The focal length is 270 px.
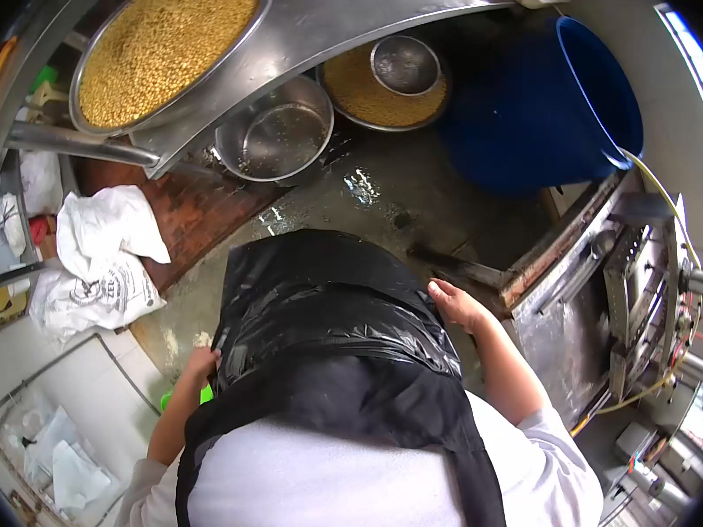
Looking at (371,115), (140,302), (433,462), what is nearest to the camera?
(433,462)

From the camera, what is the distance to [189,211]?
1109 mm

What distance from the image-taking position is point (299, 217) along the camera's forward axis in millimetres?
1301

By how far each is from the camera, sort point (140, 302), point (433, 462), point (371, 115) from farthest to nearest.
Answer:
point (140, 302), point (371, 115), point (433, 462)

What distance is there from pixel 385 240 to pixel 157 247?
1159 mm

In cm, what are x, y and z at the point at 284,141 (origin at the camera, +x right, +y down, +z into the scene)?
(-29.8, -54.9, 109.9)

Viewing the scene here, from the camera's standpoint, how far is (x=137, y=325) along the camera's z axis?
132.1cm

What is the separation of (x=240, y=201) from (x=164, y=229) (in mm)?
445

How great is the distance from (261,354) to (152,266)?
4.042 ft

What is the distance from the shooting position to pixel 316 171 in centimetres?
129.3

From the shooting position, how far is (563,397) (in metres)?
0.685

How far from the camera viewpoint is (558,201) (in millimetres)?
1222

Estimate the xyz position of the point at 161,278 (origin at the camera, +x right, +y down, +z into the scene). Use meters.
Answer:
(-0.993, 0.075, 1.163)

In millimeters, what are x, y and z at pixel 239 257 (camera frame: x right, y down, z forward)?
(-380, -22, 862)

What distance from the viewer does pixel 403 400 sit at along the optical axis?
19.3cm

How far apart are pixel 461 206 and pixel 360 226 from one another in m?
0.564

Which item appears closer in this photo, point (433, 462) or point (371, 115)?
point (433, 462)

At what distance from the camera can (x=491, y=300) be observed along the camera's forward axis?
2.179ft

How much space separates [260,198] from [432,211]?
2.833 feet

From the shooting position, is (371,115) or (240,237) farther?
(240,237)

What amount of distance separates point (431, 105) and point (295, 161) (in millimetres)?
632

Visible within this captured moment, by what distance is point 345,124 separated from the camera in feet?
4.231
